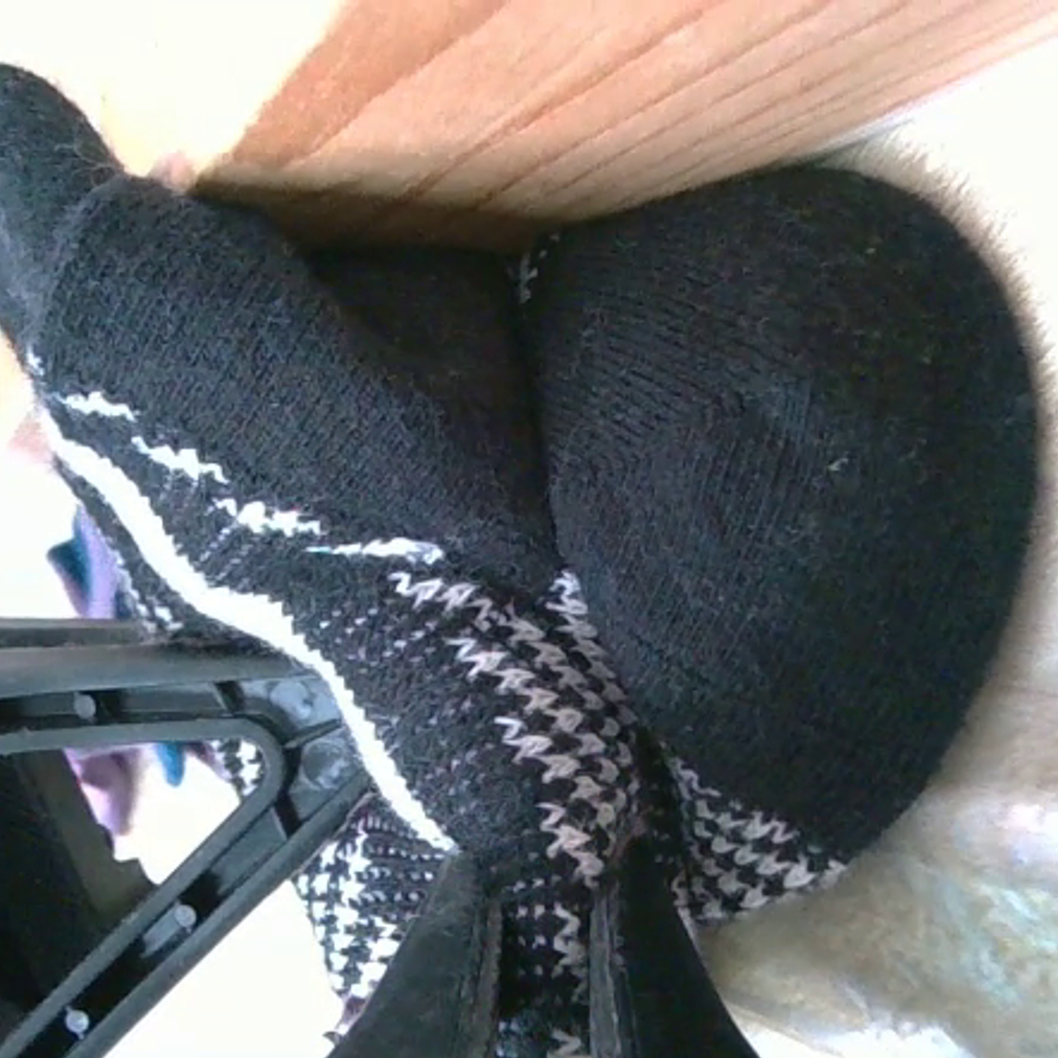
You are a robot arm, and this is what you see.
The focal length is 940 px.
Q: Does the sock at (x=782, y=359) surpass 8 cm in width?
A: No
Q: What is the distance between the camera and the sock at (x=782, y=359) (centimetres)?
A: Approx. 7.2 cm
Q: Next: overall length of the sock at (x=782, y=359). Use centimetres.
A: Approx. 5.4 cm
